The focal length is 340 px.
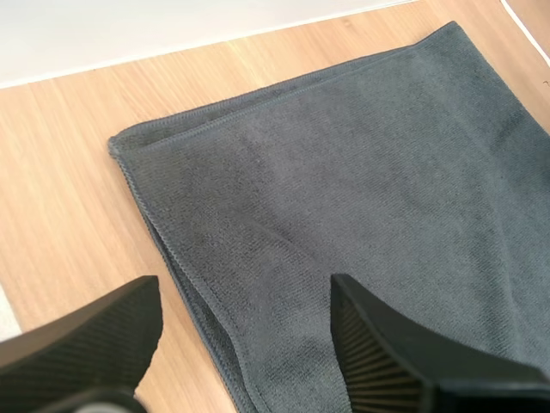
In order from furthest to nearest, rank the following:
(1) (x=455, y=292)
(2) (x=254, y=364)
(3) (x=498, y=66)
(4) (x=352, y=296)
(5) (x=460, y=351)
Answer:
(3) (x=498, y=66) > (1) (x=455, y=292) > (2) (x=254, y=364) > (4) (x=352, y=296) > (5) (x=460, y=351)

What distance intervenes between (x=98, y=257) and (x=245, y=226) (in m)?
0.09

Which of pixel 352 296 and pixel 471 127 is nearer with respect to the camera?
pixel 352 296

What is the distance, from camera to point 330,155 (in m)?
0.27

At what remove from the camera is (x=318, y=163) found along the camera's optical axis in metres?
0.26

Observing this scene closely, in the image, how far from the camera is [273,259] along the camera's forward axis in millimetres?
220

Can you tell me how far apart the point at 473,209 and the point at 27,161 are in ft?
1.12

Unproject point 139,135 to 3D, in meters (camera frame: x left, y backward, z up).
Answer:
(0.091, -0.215, 0.044)

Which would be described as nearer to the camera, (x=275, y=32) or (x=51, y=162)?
(x=51, y=162)

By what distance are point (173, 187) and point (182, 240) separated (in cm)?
3.5

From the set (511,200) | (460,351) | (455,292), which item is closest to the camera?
(460,351)

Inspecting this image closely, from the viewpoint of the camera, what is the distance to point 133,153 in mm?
210

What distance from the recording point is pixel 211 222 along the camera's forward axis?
21.4cm

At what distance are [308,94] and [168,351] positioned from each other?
0.21m

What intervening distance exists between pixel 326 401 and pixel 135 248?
0.488ft

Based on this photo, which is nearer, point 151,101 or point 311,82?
point 151,101

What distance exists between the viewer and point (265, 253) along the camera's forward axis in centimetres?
22.0

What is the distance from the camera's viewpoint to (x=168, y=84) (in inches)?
9.43

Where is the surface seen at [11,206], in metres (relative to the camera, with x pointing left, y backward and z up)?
(0.150, -0.184, -0.001)

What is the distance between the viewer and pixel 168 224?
20.4 cm

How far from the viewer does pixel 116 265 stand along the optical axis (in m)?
0.19

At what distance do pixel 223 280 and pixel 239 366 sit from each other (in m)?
0.05

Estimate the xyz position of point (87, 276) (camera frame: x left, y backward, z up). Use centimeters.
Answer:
(10.8, -18.6, -4.1)
